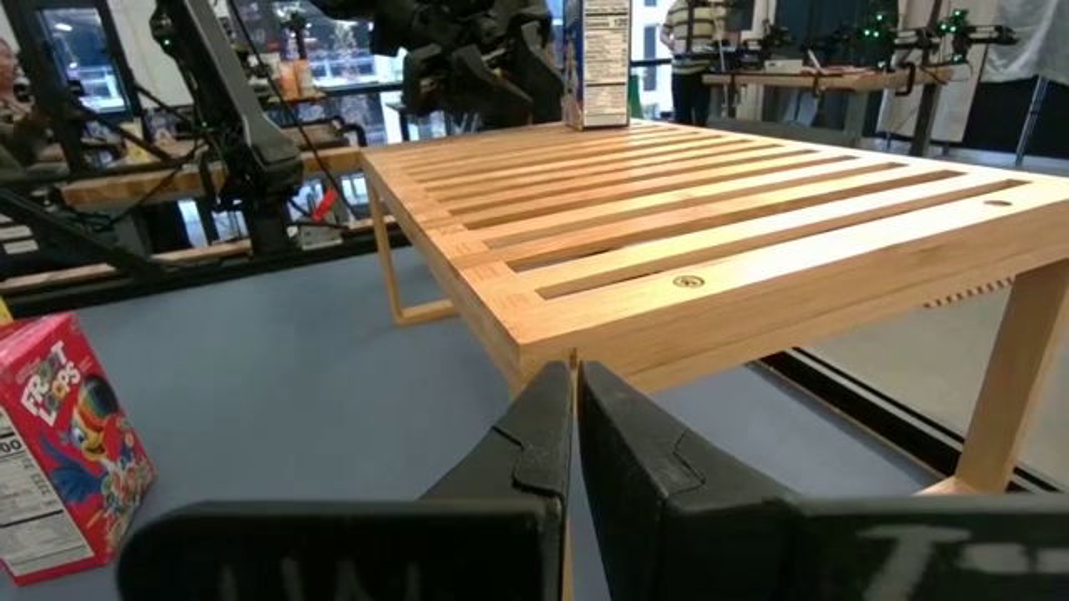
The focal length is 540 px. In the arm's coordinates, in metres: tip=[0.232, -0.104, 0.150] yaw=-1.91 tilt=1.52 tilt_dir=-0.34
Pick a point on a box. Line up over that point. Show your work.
Box: pixel (75, 468)
Spot straight below the gripper: below the image
Offset right in the image ~ -0.259 m
Offset up in the image ~ 0.132 m
Image right, in the arm's axes = (cos(yaw), sin(yaw)) = (cos(-1.91), sin(-1.91)) = (-0.333, -0.943)
Image up, in the arm's axes = (-sin(yaw), cos(yaw)) = (0.943, -0.333)
Move = offset right * image right + offset up * image up = -0.259 * (-0.333, -0.943) + 0.132 * (0.943, -0.333) = (0.211, 0.200) m
Goal = tip + move = (0.232, -0.104) + (0.211, 0.200) = (0.443, 0.096) m
Distance to move = sqrt(0.211**2 + 0.200**2) = 0.291 m
Lined up to begin with (within 0.02 m)? 0.291 >= 0.02, so no
